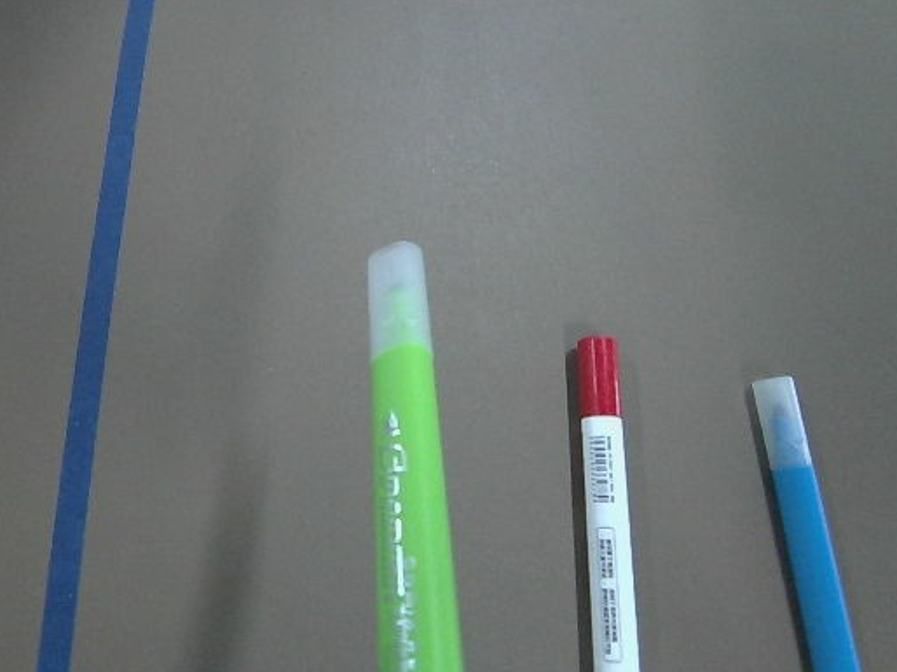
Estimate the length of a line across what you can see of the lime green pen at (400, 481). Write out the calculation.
Physical size: about 1.5 cm
Endpoints: (373, 483), (443, 480)
Size in pixels = sqrt((443 - 373)^2 + (483 - 480)^2) = 70 px
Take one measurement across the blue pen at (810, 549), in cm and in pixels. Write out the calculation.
Physical size: about 1.6 cm
Endpoints: (789, 554), (832, 545)
Size in pixels = sqrt((832 - 789)^2 + (554 - 545)^2) = 44 px
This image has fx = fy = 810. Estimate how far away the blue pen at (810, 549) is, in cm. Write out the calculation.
Depth = focal length * physical size / size in pixels = 810 * 1.6 / 44 = 29.5 cm
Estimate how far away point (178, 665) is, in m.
0.266
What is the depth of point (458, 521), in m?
0.296
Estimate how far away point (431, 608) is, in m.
0.156
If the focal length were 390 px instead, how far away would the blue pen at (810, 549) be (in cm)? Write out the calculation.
Depth = focal length * physical size / size in pixels = 390 * 1.6 / 44 = 14.2 cm
